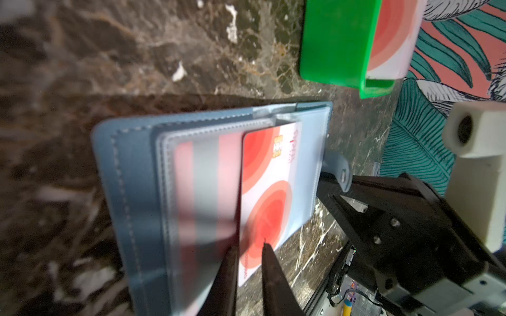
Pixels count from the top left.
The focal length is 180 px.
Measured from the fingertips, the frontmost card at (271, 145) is 5.6cm away.
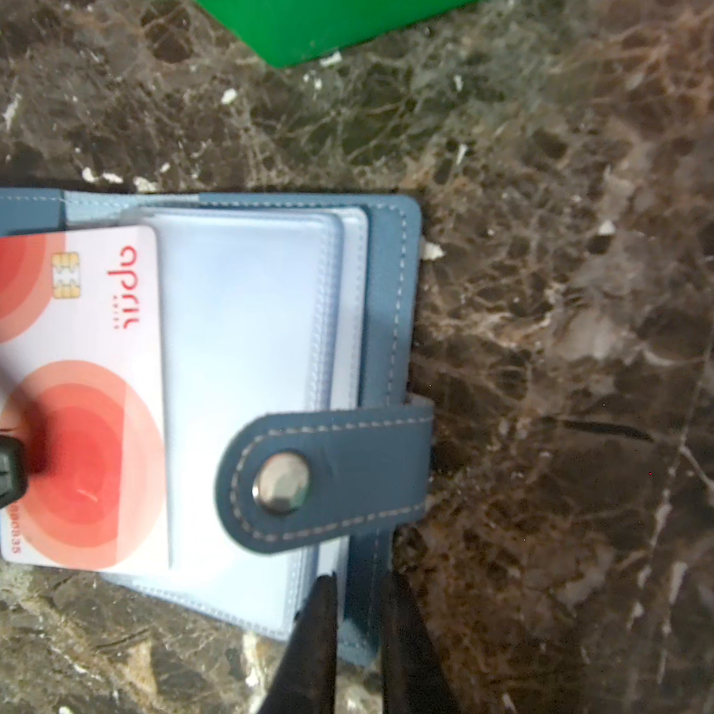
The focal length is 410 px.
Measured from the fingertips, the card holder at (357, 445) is 3.7cm away.
